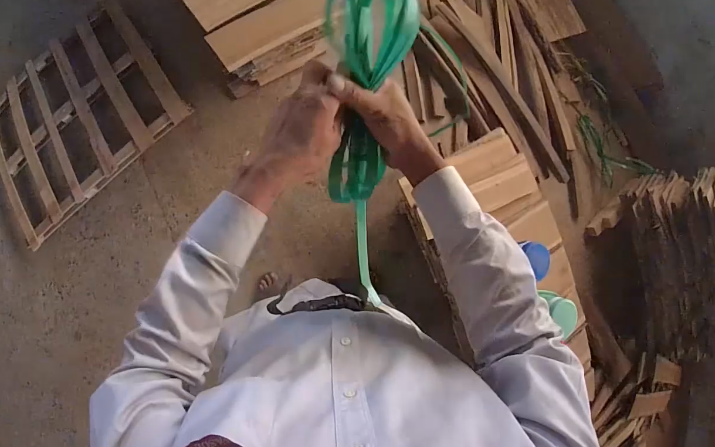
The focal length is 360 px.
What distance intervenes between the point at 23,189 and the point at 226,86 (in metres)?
1.20

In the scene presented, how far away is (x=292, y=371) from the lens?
338 mm

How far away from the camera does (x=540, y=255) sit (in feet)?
3.27

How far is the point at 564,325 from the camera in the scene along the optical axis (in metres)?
1.02

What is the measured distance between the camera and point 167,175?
145.3 cm

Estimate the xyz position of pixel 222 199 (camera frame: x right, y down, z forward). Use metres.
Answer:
(-0.130, -0.025, 0.333)

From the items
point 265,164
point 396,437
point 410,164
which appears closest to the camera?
point 396,437

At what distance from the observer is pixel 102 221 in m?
1.37

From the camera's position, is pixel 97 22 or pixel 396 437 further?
pixel 97 22

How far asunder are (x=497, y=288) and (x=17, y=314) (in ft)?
7.13

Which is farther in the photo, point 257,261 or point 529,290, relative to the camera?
point 257,261

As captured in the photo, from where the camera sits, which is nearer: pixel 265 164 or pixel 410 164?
pixel 265 164

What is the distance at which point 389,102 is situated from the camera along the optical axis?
392 mm

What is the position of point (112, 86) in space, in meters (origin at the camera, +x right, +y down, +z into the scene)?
(-1.123, -0.697, 1.328)

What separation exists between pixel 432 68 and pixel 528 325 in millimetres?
1550

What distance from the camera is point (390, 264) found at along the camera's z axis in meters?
1.56

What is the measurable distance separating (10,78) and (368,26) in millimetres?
2272

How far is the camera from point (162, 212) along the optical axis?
1404 mm

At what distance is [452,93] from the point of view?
5.101 ft

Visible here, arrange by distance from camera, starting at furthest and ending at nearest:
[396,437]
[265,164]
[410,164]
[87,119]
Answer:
[87,119] > [410,164] > [265,164] > [396,437]

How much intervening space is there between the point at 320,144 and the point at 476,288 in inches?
9.00

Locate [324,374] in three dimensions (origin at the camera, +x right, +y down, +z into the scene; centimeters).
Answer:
(-3.1, 15.2, 34.1)

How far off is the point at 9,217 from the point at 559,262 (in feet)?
8.76
